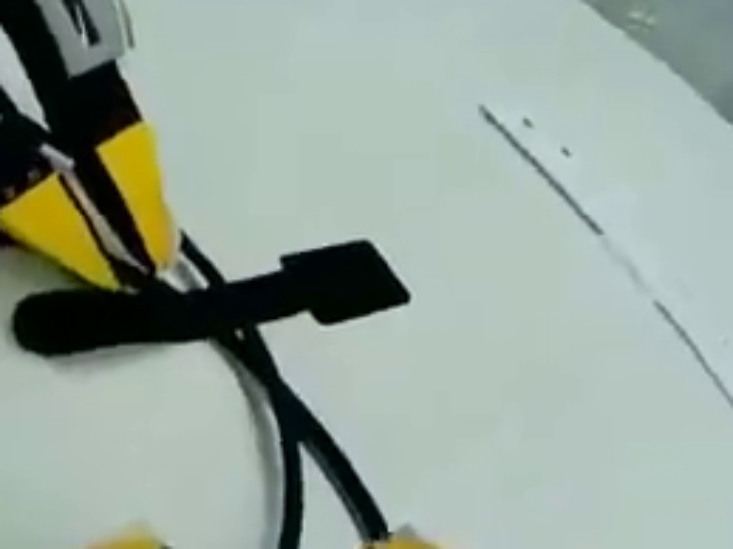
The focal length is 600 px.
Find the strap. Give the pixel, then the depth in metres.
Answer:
(324, 290), 0.224 metres

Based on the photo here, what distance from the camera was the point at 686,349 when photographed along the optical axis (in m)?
0.296

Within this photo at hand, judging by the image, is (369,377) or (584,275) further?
(584,275)

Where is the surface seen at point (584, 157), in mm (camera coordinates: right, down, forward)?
(161, -83, 409)

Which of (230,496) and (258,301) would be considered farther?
(258,301)

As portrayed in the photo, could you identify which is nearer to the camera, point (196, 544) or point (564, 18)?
point (196, 544)

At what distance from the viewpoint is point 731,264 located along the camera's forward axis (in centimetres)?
40.3

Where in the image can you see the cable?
[324, 448]

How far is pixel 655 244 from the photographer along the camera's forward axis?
36.1 cm

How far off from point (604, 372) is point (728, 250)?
0.256 meters

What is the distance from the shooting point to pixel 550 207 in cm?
33.7

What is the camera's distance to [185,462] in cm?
15.7

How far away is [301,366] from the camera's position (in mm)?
196

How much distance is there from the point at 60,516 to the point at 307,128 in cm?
22.1

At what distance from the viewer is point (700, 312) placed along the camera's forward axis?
32.9cm

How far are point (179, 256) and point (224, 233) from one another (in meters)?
0.023

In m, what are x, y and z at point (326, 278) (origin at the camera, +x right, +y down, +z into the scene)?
(-0.015, 0.002, 0.228)

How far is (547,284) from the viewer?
283 mm
